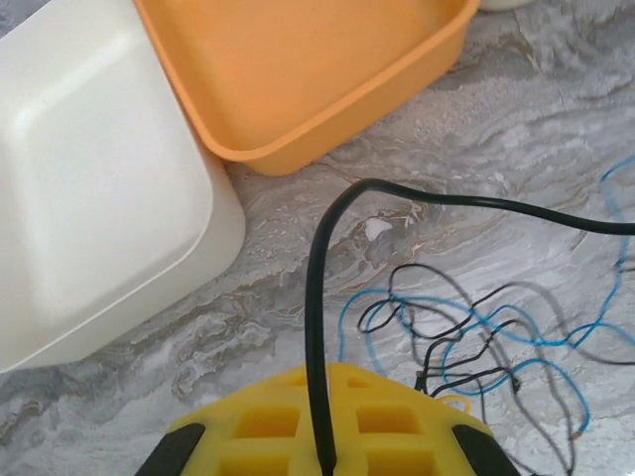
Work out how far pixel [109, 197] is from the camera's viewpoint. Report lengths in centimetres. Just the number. 41.7
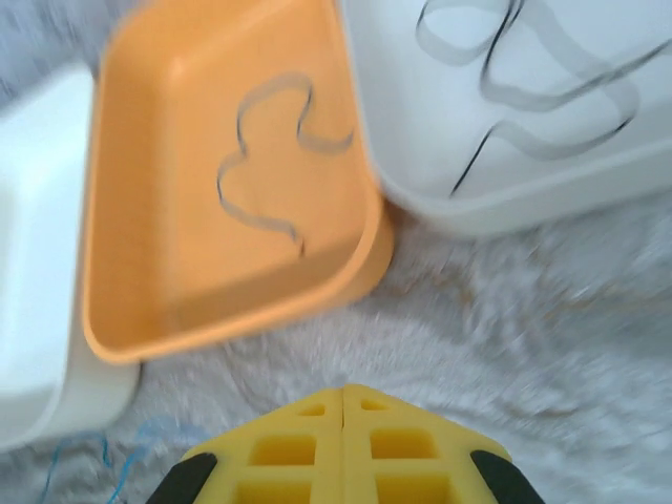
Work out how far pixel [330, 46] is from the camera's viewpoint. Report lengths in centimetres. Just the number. 36.2
